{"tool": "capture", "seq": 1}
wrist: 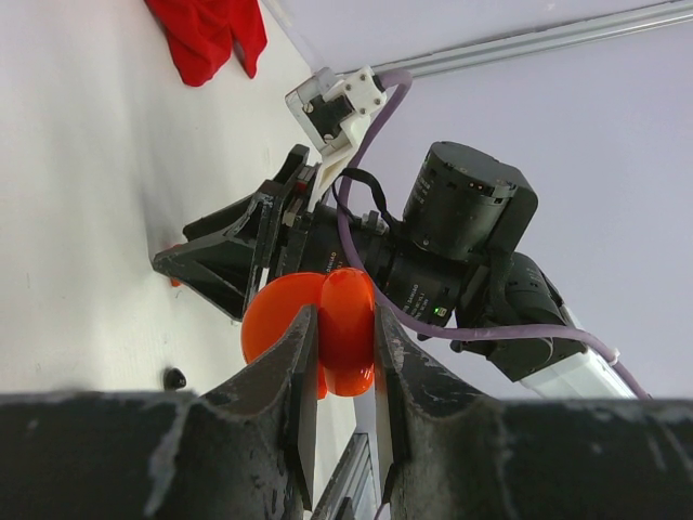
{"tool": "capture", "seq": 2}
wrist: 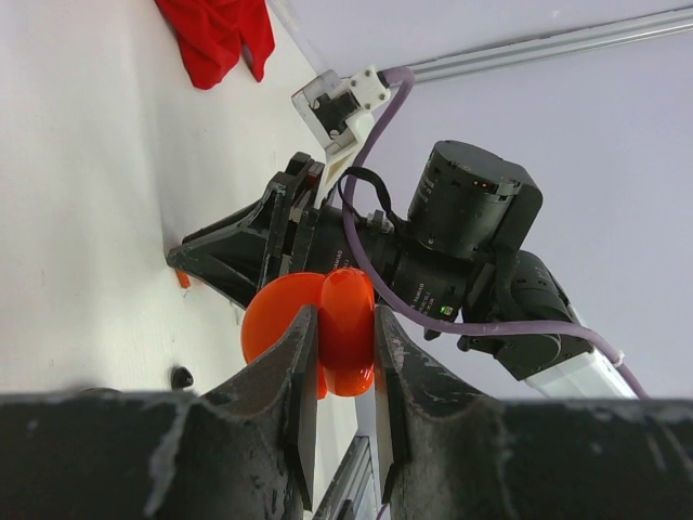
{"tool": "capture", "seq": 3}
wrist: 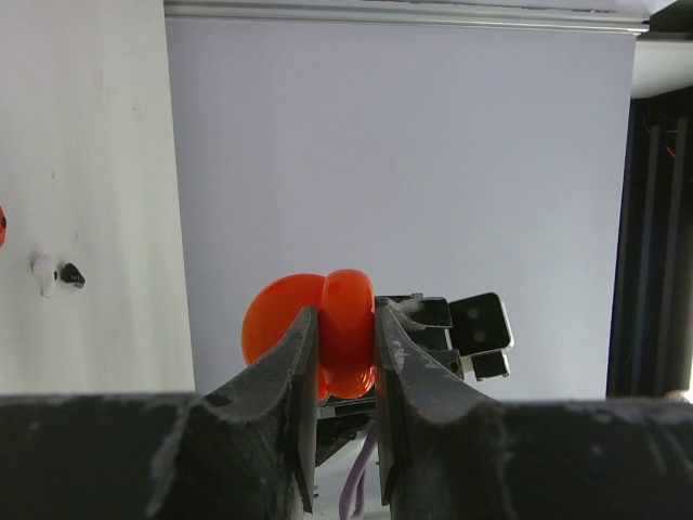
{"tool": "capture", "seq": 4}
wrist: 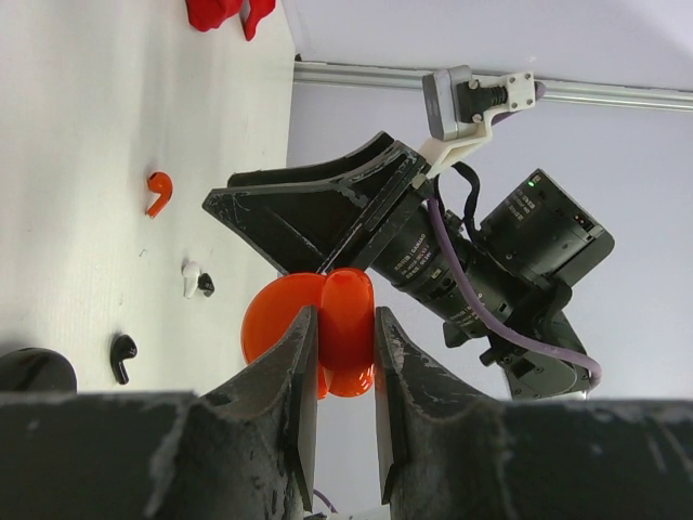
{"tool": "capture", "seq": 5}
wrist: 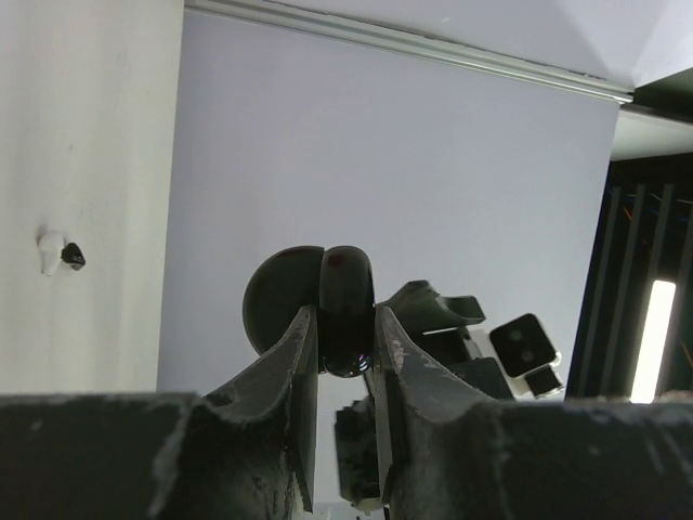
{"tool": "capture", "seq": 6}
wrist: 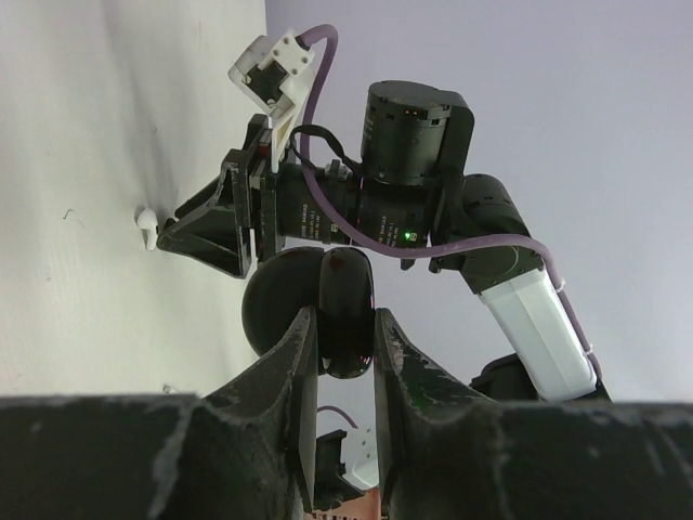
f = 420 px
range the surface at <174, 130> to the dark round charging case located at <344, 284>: 307 millimeters
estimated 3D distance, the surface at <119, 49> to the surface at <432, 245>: 262 millimeters
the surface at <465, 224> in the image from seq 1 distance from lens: 245 millimeters
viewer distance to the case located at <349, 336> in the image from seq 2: 138 millimeters
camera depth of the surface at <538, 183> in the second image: 807 millimeters
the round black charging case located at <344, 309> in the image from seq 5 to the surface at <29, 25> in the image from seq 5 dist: 267 millimeters
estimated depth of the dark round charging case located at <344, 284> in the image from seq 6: 138 millimeters
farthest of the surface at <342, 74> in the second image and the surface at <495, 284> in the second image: the surface at <342, 74> in the second image
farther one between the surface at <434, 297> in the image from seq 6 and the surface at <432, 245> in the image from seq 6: the surface at <434, 297> in the image from seq 6
